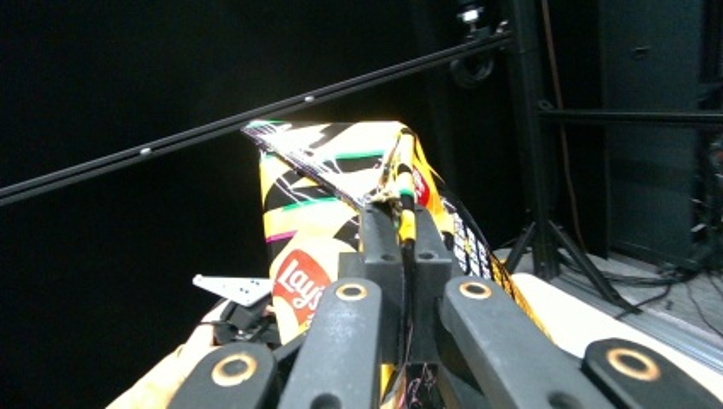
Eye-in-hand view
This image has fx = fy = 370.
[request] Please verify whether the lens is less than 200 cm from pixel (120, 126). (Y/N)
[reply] Y
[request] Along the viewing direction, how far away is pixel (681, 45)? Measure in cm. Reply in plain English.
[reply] Its depth is about 112.1 cm.
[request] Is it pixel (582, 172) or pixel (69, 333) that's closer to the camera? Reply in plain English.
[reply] Pixel (69, 333) sits closer.
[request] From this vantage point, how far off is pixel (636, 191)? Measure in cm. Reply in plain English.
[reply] About 137.5 cm.
